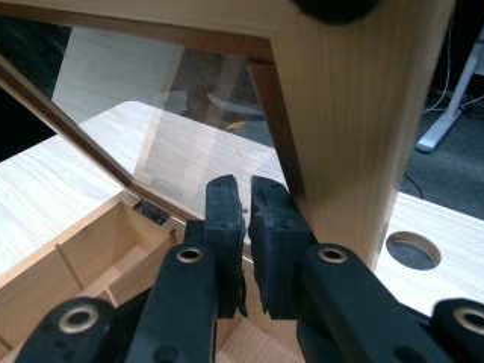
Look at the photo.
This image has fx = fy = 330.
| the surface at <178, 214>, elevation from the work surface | 0.076 meters |
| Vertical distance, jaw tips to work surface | 0.204 meters |
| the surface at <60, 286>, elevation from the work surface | 0.035 meters |
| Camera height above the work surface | 0.282 meters |
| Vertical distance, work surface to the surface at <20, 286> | 0.065 meters |
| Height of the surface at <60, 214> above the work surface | 0.000 meters |
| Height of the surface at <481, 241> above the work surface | 0.000 meters |
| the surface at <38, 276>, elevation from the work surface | 0.062 meters |
